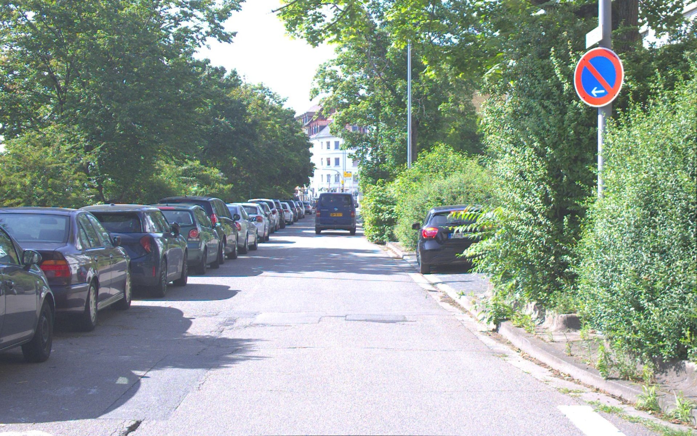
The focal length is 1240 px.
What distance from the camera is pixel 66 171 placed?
26683mm

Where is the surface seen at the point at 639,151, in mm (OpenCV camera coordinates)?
(2802, -589, 11894)

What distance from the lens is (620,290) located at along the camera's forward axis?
10443 millimetres

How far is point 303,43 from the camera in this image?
19970 millimetres

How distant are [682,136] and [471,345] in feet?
11.6

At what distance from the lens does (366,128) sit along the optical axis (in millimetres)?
72986

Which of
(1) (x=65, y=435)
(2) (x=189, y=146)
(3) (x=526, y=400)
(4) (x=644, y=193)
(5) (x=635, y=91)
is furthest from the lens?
(2) (x=189, y=146)

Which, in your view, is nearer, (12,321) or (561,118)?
(12,321)

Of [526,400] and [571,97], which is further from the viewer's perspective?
[571,97]

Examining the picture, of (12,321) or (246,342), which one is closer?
(12,321)

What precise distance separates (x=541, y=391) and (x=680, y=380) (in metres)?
1.12

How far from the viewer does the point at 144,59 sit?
99.4ft

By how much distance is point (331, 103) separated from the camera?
74063mm

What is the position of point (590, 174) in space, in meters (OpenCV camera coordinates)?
(2.60, -0.41, 13.25)

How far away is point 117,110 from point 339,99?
45.2 m

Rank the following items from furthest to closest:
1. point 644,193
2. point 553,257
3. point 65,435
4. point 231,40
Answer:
1. point 231,40
2. point 553,257
3. point 644,193
4. point 65,435

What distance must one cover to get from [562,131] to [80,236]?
539cm

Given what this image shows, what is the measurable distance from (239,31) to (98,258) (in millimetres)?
19145

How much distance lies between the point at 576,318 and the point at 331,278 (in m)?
11.8

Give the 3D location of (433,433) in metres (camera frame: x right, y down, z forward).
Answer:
(0.58, 1.44, 8.21)

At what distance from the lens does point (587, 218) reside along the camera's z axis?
13.8 m

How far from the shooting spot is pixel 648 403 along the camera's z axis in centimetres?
899

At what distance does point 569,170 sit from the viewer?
13.3 meters
